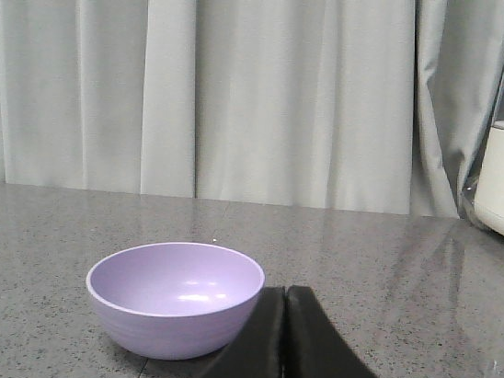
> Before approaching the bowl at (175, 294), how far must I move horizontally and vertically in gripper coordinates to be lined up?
left by 97 mm and down by 150 mm
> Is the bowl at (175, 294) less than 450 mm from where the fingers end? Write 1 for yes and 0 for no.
1
